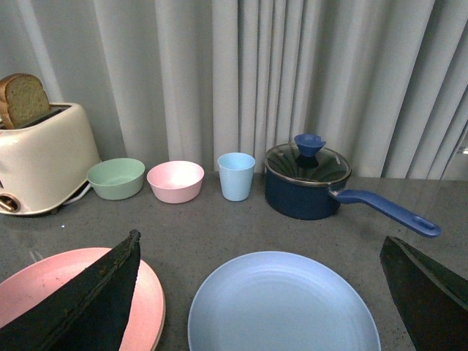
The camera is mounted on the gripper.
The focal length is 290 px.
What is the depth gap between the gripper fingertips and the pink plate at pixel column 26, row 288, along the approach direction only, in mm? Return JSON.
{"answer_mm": 178}
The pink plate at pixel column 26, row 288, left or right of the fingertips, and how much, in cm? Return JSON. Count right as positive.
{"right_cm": -28.0}
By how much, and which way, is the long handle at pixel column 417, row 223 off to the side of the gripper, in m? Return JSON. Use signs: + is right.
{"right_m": 0.250}
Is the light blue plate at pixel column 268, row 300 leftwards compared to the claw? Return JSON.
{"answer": false}
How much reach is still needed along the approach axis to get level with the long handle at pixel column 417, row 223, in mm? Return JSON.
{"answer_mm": 248}
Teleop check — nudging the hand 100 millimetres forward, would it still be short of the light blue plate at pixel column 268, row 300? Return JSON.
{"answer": true}
